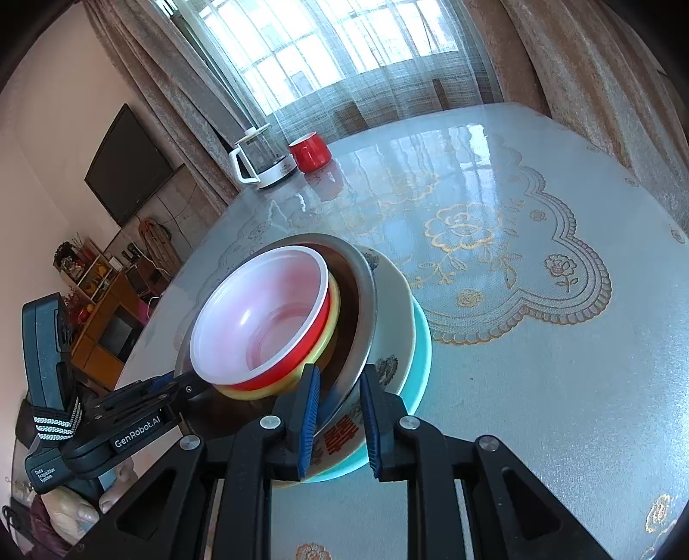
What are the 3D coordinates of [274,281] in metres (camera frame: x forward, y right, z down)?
(0.212, -0.053, -0.016)

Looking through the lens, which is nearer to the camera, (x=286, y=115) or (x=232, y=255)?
(x=232, y=255)

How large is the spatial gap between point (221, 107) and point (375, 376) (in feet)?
4.071

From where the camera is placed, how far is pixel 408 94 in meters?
0.752

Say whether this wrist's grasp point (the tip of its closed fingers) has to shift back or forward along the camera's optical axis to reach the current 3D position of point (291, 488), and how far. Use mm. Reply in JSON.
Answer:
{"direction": "forward", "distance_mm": 30}

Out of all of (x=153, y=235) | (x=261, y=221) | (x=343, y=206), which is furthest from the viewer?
(x=153, y=235)

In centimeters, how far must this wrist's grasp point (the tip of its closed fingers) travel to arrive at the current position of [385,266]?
7.5

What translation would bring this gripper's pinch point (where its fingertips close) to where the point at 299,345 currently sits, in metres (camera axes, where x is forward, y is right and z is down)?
(0.007, -0.022, -0.013)

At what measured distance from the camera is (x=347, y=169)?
1.692ft

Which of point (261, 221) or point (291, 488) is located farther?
point (261, 221)

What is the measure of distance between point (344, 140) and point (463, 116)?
1.219 feet

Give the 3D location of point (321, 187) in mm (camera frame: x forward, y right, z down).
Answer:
(504, -36, -230)

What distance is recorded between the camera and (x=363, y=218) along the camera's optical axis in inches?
13.84

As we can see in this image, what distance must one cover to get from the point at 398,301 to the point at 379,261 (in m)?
0.037

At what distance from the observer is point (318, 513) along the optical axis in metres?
0.139

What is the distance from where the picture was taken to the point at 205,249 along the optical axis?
0.593 m

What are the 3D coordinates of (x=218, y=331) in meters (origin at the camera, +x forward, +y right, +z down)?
(0.196, -0.097, 0.025)

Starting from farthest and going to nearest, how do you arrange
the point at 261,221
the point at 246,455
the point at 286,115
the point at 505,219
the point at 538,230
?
the point at 286,115
the point at 261,221
the point at 505,219
the point at 538,230
the point at 246,455

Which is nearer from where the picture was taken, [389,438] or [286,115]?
[389,438]

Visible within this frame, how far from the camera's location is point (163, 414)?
11.7 cm

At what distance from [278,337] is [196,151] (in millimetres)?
1295

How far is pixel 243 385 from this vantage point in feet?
0.457

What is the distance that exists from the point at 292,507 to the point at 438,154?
0.531 meters

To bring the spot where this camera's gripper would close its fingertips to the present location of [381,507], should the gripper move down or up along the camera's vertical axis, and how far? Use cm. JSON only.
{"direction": "down", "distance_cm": 9.4}

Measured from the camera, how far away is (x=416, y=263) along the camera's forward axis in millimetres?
253

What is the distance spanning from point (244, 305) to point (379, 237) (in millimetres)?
176

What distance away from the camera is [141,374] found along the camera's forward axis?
0.369m
